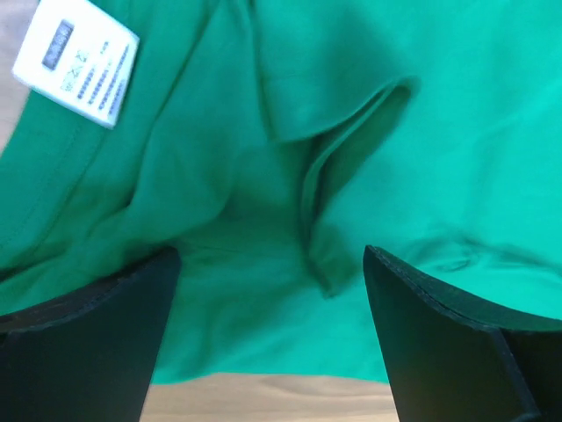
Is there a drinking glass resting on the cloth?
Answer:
No, there is no drinking glass on the cloth.
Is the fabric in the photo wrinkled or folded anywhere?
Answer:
Yes, the fabric has visible folds in it.
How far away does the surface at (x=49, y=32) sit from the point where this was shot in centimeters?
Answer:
~10.0 cm
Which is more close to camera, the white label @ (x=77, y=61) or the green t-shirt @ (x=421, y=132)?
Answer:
the white label
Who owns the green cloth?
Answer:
The photo can't tell us who owns the green cloth.
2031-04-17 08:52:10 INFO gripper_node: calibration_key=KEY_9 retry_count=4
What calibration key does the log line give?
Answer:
The log line gives the calibration key as KEY_9.
